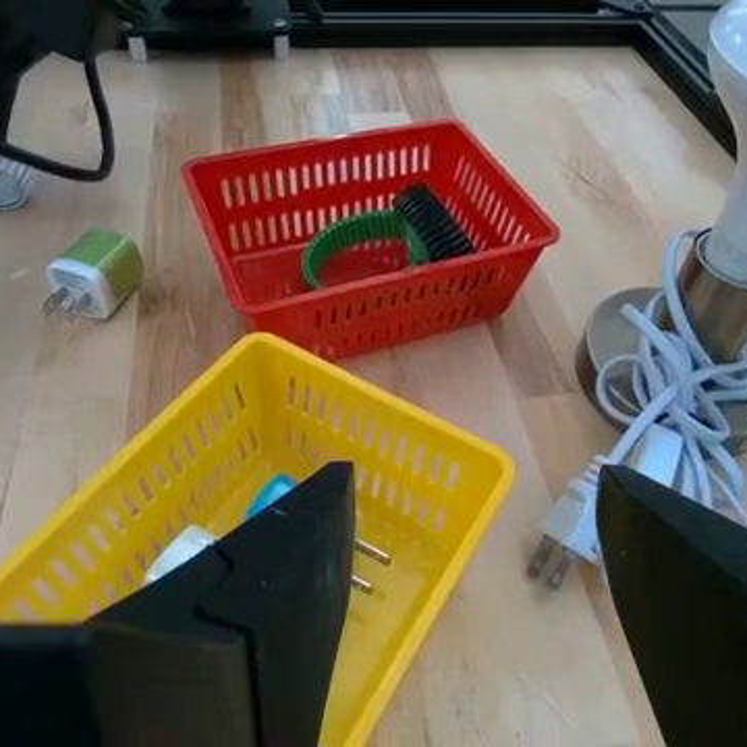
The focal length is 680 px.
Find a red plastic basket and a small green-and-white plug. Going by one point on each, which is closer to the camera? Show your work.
Red plastic basket: at (272, 194), depth: about 35.2 cm
Small green-and-white plug: at (96, 270), depth: about 31.3 cm
Compare the depths: 31.3 < 35.2
Closer to the camera: small green-and-white plug
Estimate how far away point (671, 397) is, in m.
0.262
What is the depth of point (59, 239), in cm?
36.8
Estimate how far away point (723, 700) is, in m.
0.071
